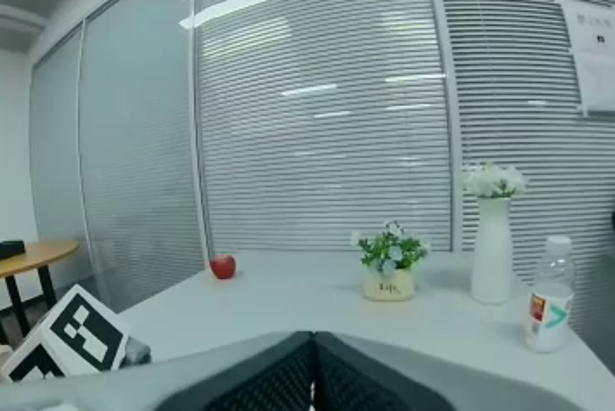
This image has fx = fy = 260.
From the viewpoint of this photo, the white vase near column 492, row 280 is 50.8 centimetres away.
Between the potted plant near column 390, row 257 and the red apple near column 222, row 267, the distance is 53.5 centimetres.
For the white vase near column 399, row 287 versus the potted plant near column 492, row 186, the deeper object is the white vase.
